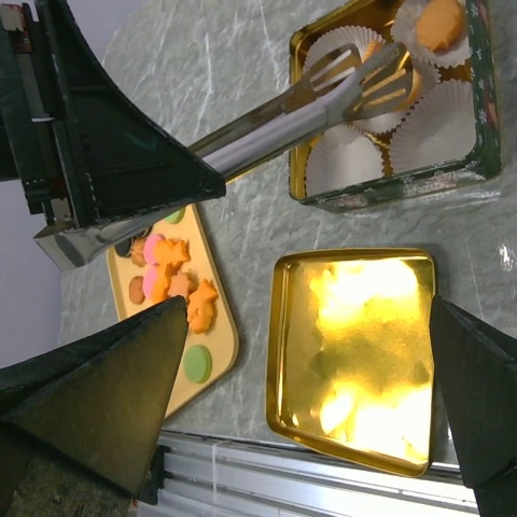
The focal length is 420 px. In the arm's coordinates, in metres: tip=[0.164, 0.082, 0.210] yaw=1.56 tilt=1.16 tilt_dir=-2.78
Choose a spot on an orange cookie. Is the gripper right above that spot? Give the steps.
Orange cookie: at (443, 18)
Spot straight below the gripper: (497, 314)
Error right in the picture ~ -0.021 m
Error up in the picture ~ 0.235 m
Picture right, in the arm's axes = (cos(yaw), sin(yaw)) = (cos(1.56), sin(1.56)) = (0.011, 1.000)
Picture up, in the arm's axes = (-sin(yaw), cos(yaw)) = (-1.000, 0.011)
Move = error right * picture right + error up * picture up = -0.021 * (0.011, 1.000) + 0.235 * (-1.000, 0.011) = (-0.235, -0.018) m
Target = tip + move = (0.164, 0.082) + (-0.235, -0.018) = (-0.071, 0.064) m
Length of the move = sqrt((-0.235)**2 + (-0.018)**2) = 0.236 m
Lined up (within 0.02 m)? 0.236 >= 0.02, so no
